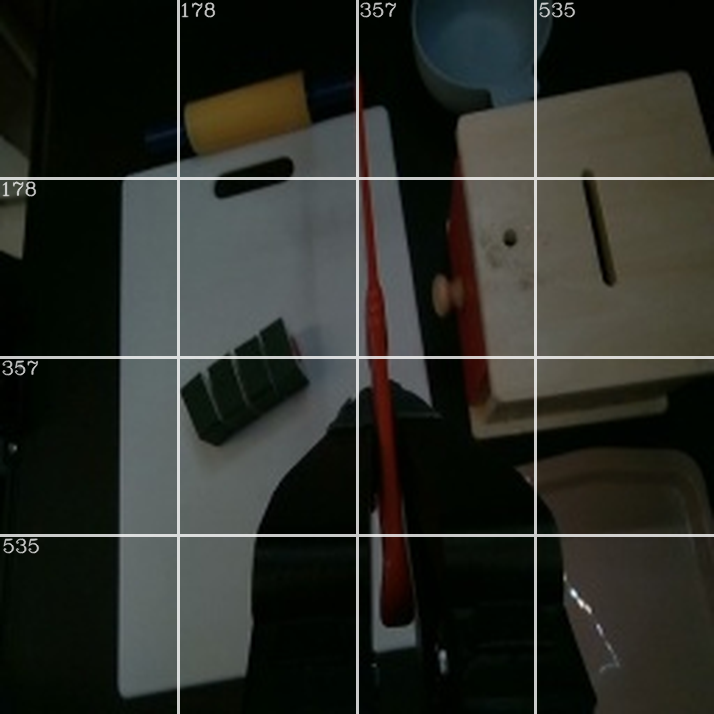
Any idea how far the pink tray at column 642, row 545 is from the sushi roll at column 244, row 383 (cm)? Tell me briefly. Looks like 31.3 centimetres.
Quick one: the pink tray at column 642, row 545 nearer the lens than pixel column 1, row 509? Yes
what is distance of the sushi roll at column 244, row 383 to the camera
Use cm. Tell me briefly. 34.5 centimetres, roughly.
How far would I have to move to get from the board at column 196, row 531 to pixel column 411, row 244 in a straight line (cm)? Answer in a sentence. They're about 26.0 centimetres apart.
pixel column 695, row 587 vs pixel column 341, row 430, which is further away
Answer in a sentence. That's pixel column 695, row 587.
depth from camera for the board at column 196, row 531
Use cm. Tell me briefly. Somewhere near 35.9 centimetres.
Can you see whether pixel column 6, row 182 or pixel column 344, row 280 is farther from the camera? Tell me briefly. Looks like pixel column 6, row 182.
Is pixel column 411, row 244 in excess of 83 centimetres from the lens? No
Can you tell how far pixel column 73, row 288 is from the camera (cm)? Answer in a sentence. The camera is 42.5 centimetres from pixel column 73, row 288.
